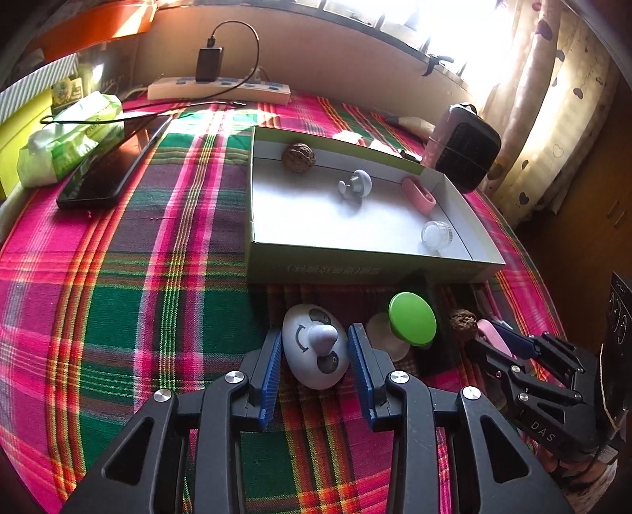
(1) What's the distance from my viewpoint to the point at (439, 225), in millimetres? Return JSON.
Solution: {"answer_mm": 198}
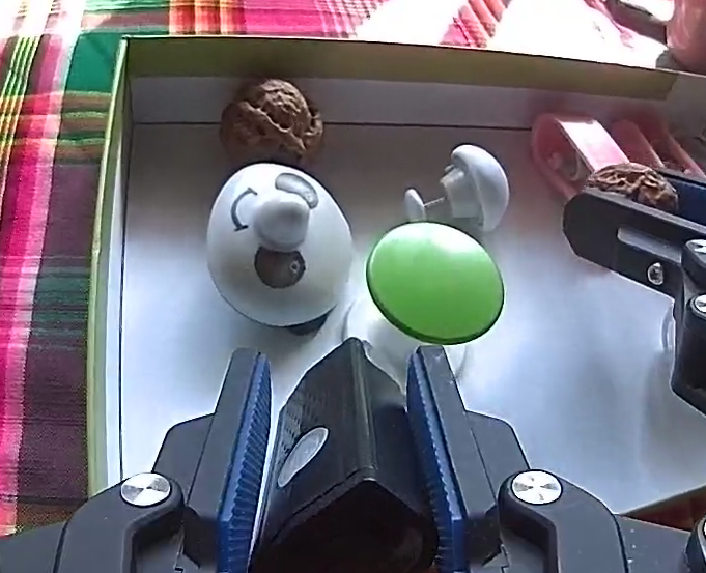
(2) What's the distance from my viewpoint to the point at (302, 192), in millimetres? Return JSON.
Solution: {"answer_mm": 163}
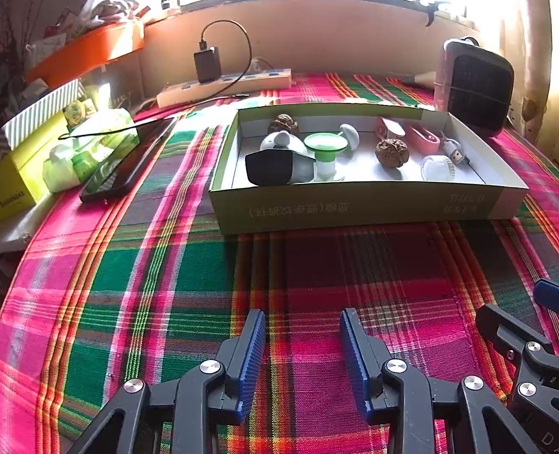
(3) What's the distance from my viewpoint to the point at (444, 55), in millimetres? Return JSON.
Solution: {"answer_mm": 233}
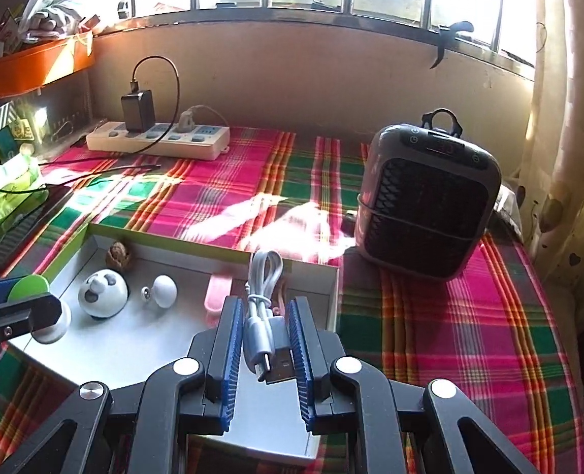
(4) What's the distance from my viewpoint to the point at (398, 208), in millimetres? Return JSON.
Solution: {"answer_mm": 244}
